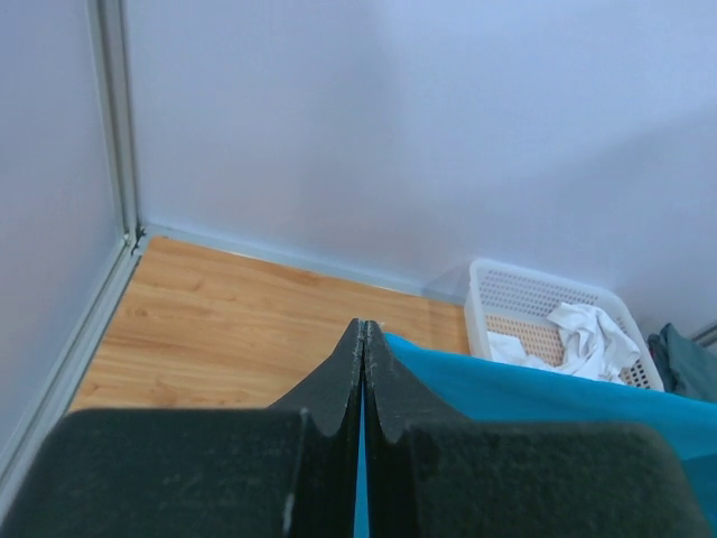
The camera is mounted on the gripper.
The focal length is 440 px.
Measured from the camera, the spot at <614, 247> is 0.77 m away.
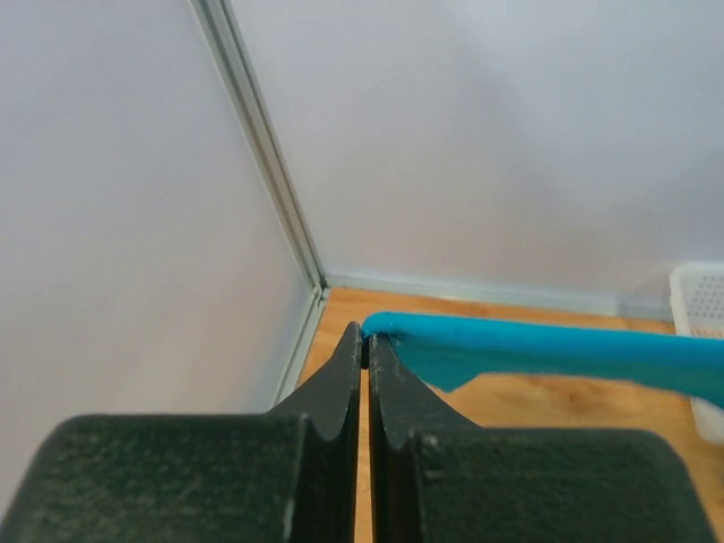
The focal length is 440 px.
Measured from the camera, the spot at <215, 282> is 0.58 m away.
